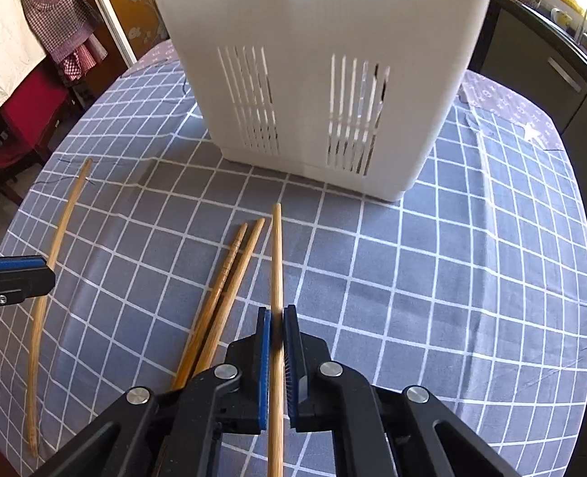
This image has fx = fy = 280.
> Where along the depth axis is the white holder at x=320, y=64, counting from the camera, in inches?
3.9 inches.
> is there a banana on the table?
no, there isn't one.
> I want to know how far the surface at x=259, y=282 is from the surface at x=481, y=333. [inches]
5.5 inches.
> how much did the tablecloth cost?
i can't tell what it cost from a photo.
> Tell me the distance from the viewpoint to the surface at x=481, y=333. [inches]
5.3 inches.
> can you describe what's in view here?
a black gripper reaches in from the bottom, with a thin wooden stick upright between its jaws and a couple more sticks just to the left. a white slotted container stands at the back of a table covered in a grey-blue cloth with white grid lines. another stick is over on the left, near a second black and blue gripper part at the edge.
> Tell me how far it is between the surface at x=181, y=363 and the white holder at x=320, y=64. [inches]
6.4 inches.
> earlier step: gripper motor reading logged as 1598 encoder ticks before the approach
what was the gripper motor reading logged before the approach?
it was logged as 1598 encoder ticks.
